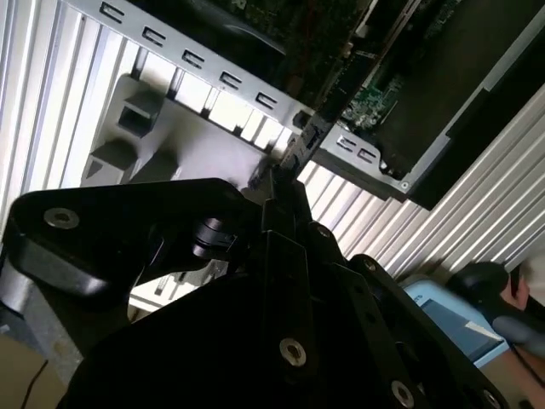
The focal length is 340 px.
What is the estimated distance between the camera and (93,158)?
1.133 feet

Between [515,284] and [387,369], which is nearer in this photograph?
[387,369]

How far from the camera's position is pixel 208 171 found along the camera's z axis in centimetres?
38.7

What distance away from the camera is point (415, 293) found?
0.426 metres

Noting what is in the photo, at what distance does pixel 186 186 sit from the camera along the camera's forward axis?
10.2 centimetres

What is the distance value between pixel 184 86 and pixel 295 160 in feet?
0.770

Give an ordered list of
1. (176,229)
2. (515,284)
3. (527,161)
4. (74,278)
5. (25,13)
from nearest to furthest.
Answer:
(74,278)
(176,229)
(25,13)
(527,161)
(515,284)

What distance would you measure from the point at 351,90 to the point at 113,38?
288mm

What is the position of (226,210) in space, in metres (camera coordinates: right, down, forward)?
(-0.014, 0.002, 0.103)

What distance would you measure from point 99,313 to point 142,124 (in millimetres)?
315

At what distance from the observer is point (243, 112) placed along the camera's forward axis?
35.8 centimetres

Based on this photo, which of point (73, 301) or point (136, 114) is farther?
point (136, 114)

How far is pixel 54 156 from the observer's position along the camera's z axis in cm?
38.4

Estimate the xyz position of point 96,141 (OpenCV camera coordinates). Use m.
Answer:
(-0.195, -0.070, 0.373)

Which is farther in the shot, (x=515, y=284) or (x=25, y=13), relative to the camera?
(x=515, y=284)

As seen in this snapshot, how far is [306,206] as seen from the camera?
142 mm

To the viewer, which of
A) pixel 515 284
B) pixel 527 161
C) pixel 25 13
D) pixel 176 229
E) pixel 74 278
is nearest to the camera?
pixel 74 278

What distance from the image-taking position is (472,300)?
454mm

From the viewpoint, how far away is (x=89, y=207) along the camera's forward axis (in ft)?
0.250

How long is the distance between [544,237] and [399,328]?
0.474m

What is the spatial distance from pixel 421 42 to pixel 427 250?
0.258 m

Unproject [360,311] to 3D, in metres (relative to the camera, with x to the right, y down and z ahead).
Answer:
(0.021, 0.026, 0.081)

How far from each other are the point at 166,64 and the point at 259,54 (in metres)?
0.178
